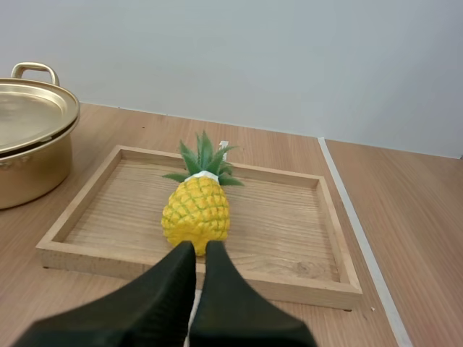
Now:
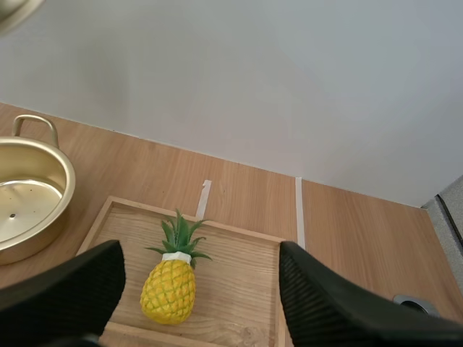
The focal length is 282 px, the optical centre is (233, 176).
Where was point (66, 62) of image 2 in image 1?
[70, 28]
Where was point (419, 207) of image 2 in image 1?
[458, 158]
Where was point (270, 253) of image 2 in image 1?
[309, 194]
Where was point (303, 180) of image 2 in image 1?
[326, 139]
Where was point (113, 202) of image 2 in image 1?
[121, 151]
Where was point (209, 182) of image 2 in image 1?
[226, 142]
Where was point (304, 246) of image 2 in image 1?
[345, 192]
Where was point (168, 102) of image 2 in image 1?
[175, 61]
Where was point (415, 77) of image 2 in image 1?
out of view
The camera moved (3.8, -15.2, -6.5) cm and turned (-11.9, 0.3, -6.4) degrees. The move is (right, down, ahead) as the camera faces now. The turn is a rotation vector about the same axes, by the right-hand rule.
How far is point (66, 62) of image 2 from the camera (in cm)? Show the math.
Match in image 1: (70, 28)
Lens distortion: small
Without the rotation = (70, 28) rotated by (11.9, -0.3, 6.4) degrees = (66, -79)
Disparity in y = -79 - 62 = -141 px
Pixels from centre = -79 - 176 = -255 px
Depth = (focal length · move down - pixels from centre · move ahead) / disparity = (282 · (-15.2) - (-255) · (-6.5)) / (-141) = (-4286.4 - 1657.5) / (-141) = -5943.9 / (-141) = 42.2 cm
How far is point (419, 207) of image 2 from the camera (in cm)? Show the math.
Match in image 1: (458, 158)
Lens distortion: small
Without the rotation = (458, 158) rotated by (11.9, -0.3, 6.4) degrees = (465, 124)
Disparity in y = 124 - 207 = -83 px
Pixels from centre = 124 - 176 = -52 px
Depth = (focal length · move down - pixels from centre · move ahead) / disparity = (282 · (-15.2) - (-52) · (-6.5)) / (-83) = (-4286.4 - 338) / (-83) = -4624.4 / (-83) = 55.7 cm
